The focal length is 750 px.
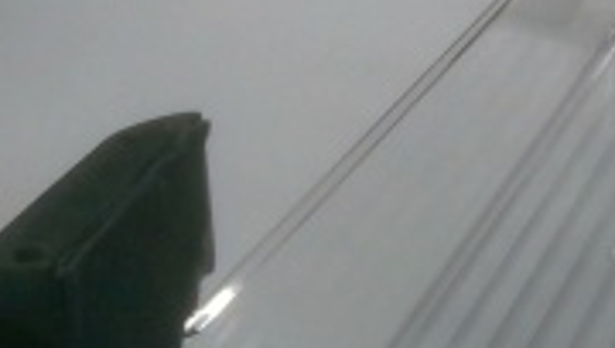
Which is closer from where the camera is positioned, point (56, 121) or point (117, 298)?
point (117, 298)

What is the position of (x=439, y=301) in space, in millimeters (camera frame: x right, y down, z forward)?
(39, 37, 219)

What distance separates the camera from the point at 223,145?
0.293 meters

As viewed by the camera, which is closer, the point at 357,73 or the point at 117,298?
the point at 117,298

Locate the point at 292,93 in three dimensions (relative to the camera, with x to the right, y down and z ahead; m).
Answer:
(-0.006, -0.033, 0.309)

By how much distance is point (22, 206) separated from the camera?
29.0cm

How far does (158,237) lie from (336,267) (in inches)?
4.44

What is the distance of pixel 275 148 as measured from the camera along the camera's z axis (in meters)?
0.286

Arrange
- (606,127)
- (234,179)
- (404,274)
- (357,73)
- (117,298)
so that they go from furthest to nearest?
(357,73) > (234,179) > (606,127) > (404,274) > (117,298)

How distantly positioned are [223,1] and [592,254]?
22.9 cm

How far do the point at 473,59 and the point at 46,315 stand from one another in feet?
0.527

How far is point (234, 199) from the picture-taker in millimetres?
271

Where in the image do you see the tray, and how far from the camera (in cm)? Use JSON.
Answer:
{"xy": [555, 271], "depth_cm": 21.4}

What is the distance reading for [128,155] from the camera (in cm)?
8.8

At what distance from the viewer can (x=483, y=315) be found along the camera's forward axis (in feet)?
0.689

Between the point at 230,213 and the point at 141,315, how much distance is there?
0.185 meters

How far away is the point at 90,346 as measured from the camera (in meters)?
0.072

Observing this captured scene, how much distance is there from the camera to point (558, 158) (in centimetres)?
24.8
